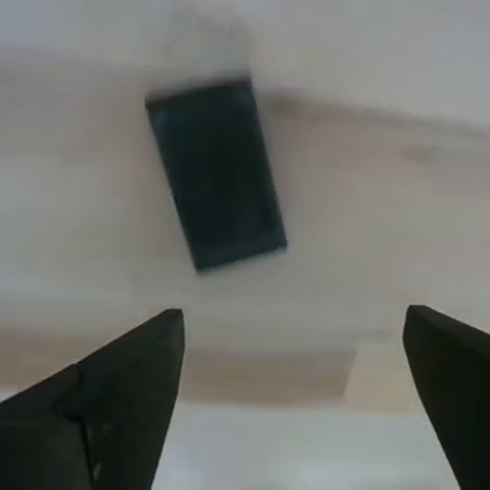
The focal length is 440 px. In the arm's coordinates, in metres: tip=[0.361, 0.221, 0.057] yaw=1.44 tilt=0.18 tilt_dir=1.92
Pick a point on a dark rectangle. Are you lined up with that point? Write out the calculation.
Dark rectangle: at (204, 117)
Going straight down, the gripper lands at: (260, 255)
Error right in the picture ≈ -0.020 m
Error up in the picture ≈ 0.051 m
Picture right, in the arm's axes = (cos(yaw), sin(yaw)) = (cos(1.44), sin(1.44)) = (0.130, 0.991)
Picture up, in the arm's axes = (-sin(yaw), cos(yaw)) = (-0.991, 0.130)
Move = error right · picture right + error up · picture up = -0.020 · (0.130, 0.991) + 0.051 · (-0.991, 0.130) = (-0.053, -0.013) m
Goal = tip + move = (0.361, 0.221) + (-0.053, -0.013) = (0.308, 0.208) m
Distance to move = √((-0.053)² + (-0.013)²) = 0.055 m
Lined up (within 0.02 m)? 0.055 ≥ 0.02, so no
